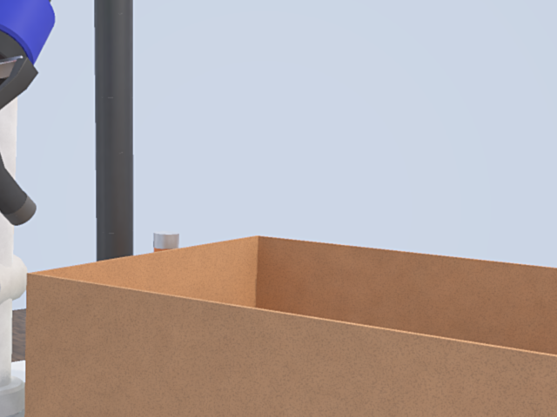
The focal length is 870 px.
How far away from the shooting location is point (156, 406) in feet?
2.324

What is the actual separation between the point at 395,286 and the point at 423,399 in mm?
434

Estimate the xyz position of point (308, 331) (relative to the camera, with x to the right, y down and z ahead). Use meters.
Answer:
(0.022, 0.090, 0.635)

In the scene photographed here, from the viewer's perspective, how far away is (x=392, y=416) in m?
0.606

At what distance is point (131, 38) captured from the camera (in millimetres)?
1068

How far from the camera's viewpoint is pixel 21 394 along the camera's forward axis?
1051 millimetres

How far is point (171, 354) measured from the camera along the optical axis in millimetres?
697

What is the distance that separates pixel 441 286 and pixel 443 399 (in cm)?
41.9

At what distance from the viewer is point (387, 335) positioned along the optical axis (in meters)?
0.605

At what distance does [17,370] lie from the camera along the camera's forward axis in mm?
1238

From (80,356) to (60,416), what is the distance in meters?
0.061

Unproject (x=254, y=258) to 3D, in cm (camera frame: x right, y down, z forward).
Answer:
(-3.0, 6.4, 111.0)

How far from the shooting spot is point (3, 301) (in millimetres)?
1030

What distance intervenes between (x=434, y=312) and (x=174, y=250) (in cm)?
30.6

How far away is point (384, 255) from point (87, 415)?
42.3 cm

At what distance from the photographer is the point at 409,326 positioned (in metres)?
1.020

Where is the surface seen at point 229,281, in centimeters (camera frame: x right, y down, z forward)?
(-6.0, 8.8, 106.1)
